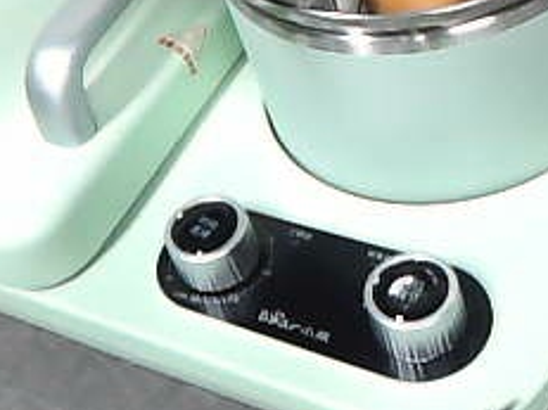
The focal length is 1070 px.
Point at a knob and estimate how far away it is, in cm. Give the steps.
Position in the image: (413, 299)
Edges: (400, 257), (431, 359)
Span in the image = sqrt((431 - 400)**2 + (359 - 257)**2) = 107 px
True span ~ 3.7 cm
Depth = focal length * true span / span in the image = 1070 * 3.7 / 107 = 37.0 cm
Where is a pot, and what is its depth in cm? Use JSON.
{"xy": [451, 103], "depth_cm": 36.6}
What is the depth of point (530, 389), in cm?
34.8
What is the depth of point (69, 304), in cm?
41.7
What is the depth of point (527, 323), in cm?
36.4
